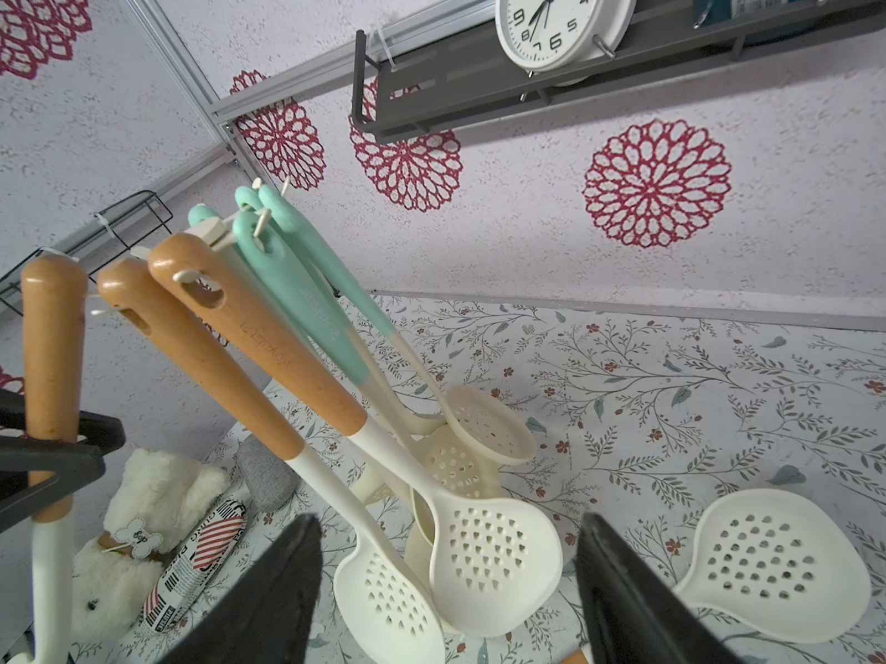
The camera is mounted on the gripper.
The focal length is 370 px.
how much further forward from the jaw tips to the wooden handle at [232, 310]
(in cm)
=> 7.9 cm from the fingertips.
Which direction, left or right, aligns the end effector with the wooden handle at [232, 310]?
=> My answer: left.
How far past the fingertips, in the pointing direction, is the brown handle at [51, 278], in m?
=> About 0.080 m along the axis.
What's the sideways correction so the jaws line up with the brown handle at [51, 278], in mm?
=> It comes to 164 mm left.
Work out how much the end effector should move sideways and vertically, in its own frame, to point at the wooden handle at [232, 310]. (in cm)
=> Shift 9.2 cm left and 2.3 cm up.
